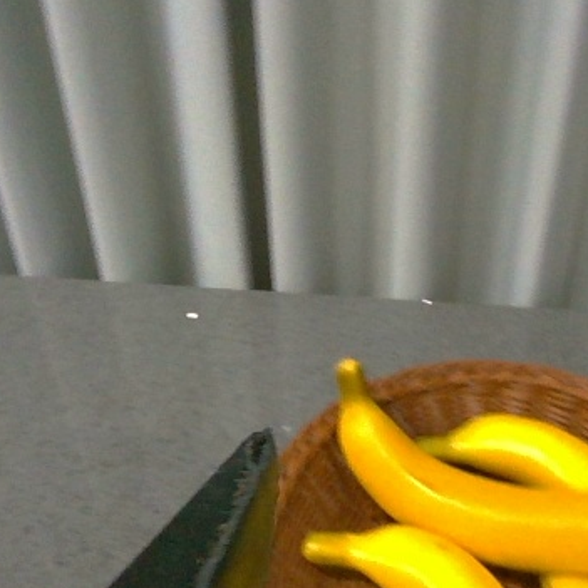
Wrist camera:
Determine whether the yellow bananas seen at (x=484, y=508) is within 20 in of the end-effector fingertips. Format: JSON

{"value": true}

